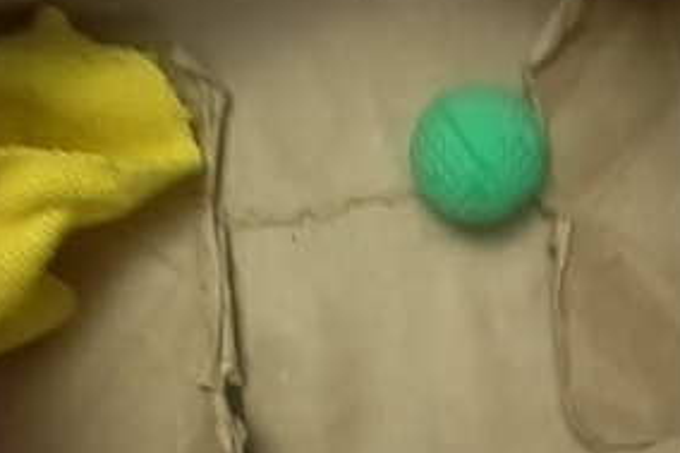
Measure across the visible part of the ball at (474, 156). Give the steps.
True size ≈ 4.4 cm
Edge pixels: (410, 156), (549, 156)
Apparent size = 549 − 410 = 139 px
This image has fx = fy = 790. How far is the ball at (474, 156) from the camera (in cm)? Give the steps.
Distance = focal length × true size ÷ apparent size = 790 × 4.4 ÷ 139 = 25.0 cm
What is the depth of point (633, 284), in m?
0.263
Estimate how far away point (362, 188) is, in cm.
26.4
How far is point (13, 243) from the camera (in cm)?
20.6
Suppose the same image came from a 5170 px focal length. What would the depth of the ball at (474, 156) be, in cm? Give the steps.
Distance = focal length × true size ÷ apparent size = 5170 × 4.4 ÷ 139 = 163.7 cm
